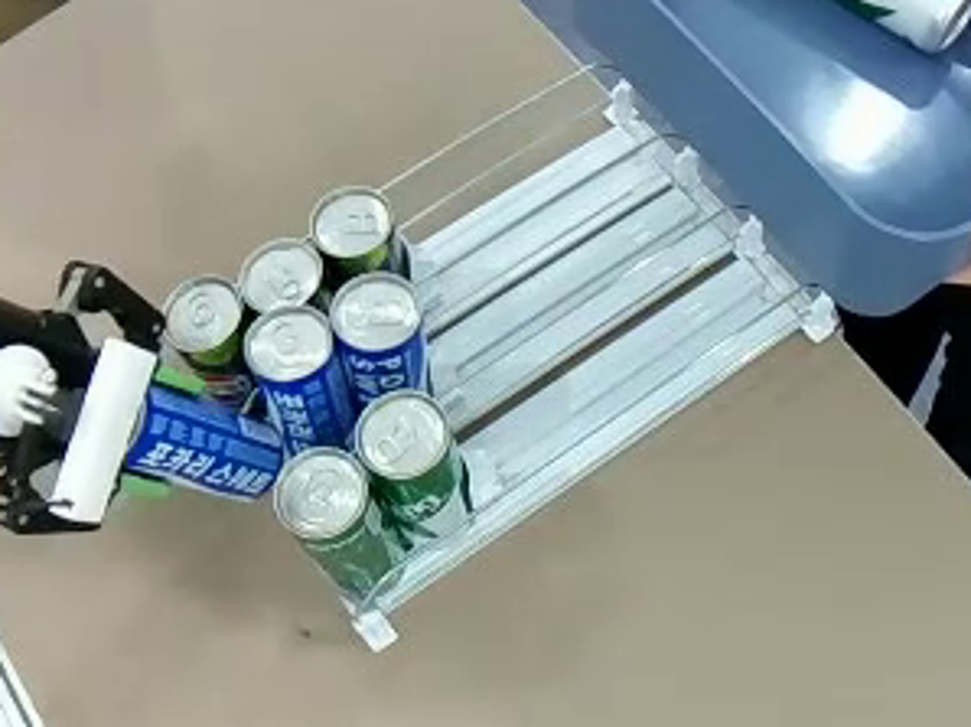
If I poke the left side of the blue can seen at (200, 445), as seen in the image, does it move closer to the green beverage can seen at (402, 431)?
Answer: yes
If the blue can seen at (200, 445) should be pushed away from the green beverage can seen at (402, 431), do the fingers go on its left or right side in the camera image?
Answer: right
